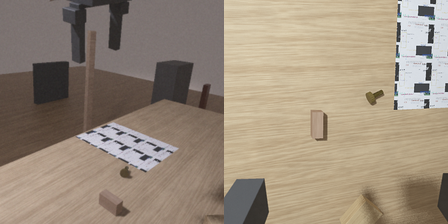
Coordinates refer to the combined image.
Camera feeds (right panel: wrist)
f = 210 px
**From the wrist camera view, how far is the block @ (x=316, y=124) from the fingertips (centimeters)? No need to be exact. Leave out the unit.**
30

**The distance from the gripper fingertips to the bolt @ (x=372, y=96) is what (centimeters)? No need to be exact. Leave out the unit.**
33

